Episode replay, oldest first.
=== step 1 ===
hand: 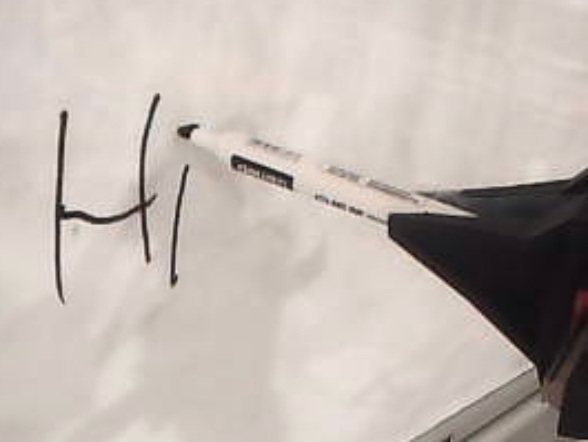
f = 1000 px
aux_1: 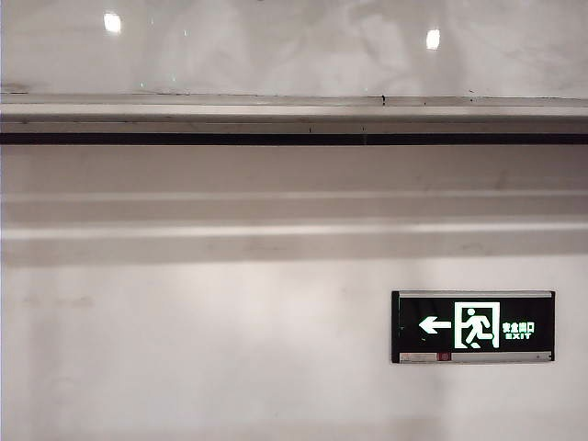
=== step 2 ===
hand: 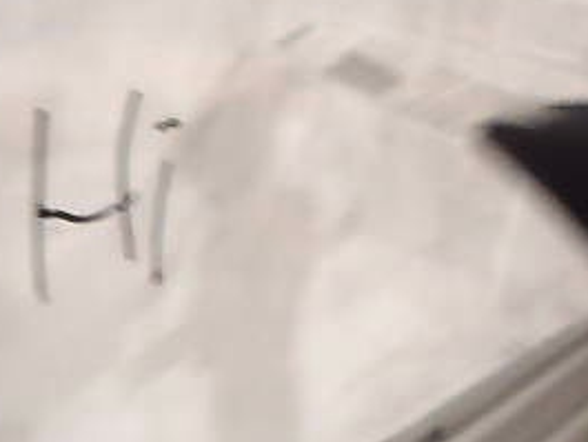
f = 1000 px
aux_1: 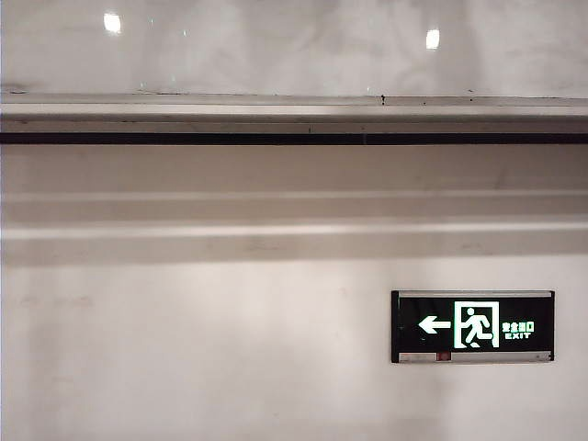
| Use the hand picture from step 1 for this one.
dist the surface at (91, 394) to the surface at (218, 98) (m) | 0.137 |
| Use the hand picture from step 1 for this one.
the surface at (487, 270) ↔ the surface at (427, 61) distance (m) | 0.230 |
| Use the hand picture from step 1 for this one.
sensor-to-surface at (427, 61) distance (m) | 0.558 |
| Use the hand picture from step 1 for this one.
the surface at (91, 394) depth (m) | 0.426 |
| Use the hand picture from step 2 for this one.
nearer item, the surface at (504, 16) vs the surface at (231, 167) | surface at (231, 167) |
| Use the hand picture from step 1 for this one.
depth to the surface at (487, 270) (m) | 0.352 |
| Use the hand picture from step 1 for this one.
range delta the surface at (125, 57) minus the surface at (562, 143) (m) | -0.367 |
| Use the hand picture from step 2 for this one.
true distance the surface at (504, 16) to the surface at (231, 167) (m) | 0.252 |
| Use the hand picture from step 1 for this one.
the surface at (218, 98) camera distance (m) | 0.432 |
